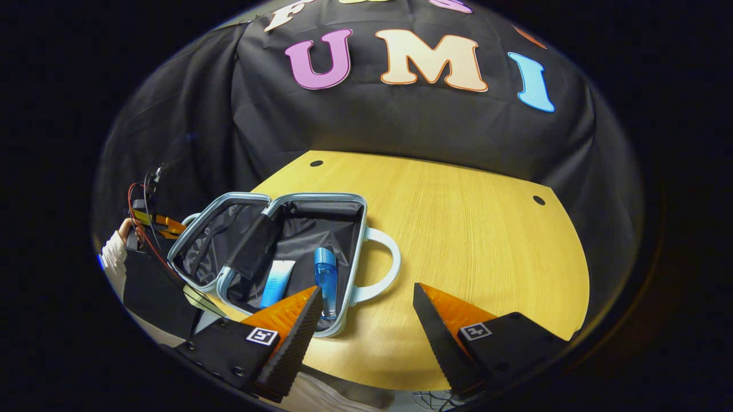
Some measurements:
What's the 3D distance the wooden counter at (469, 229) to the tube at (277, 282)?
Approximately 42.6 centimetres.
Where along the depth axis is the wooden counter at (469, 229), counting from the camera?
Approximately 38.9 centimetres.
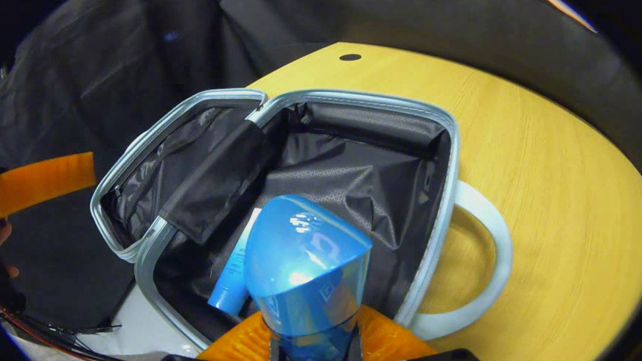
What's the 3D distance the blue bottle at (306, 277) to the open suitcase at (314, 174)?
Approximately 20.9 centimetres.
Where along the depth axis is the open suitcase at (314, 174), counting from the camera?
Approximately 26.5 centimetres.
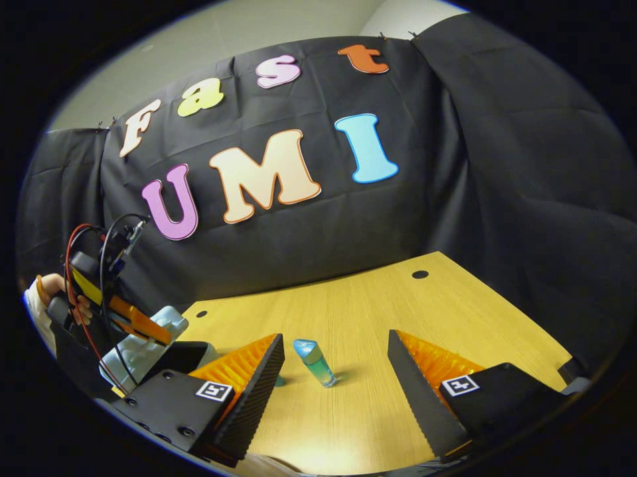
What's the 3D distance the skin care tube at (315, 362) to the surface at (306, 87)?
Approximately 95.4 centimetres.
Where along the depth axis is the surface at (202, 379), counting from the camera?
Approximately 6.7 centimetres.
